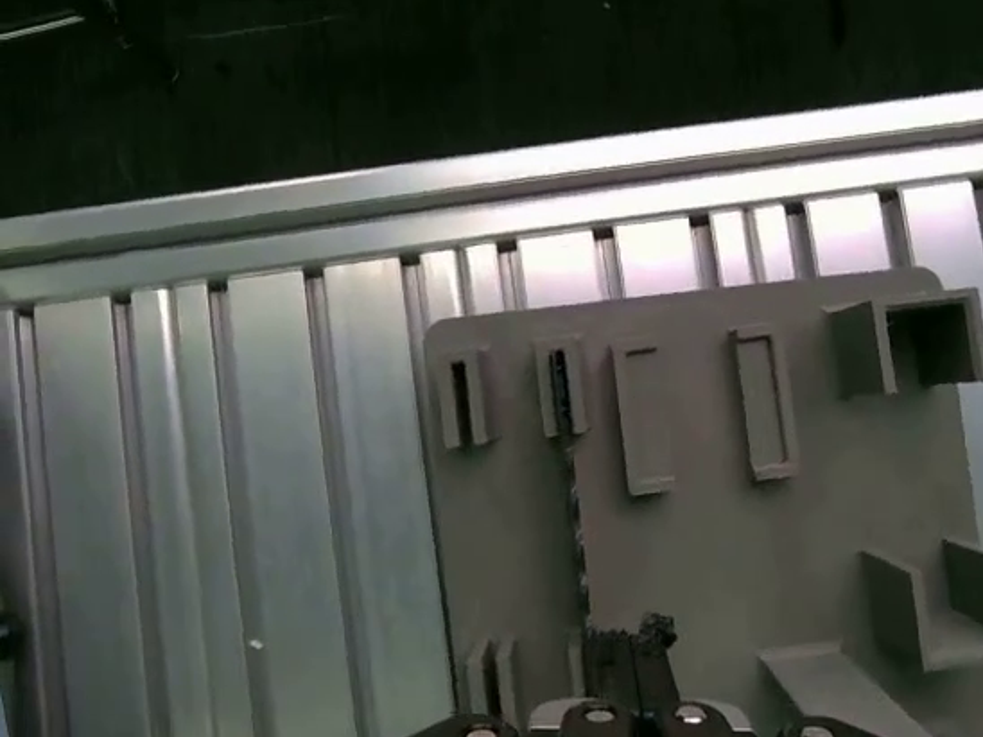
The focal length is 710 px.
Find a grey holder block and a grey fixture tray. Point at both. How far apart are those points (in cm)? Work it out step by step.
Grey holder block: pixel (971, 626), depth: about 25.1 cm
Grey fixture tray: pixel (763, 447), depth: about 26.7 cm
Offset across the image: about 9.4 cm
Depth offset = 26.7 - 25.1 = 1.6 cm
Distance = sqrt(offset across the image^2 + depth offset^2) = sqrt(9.4^2 + 1.6^2) = 9.5 cm
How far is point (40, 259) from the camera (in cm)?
28.4
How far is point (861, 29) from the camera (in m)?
1.110
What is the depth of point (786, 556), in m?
0.274
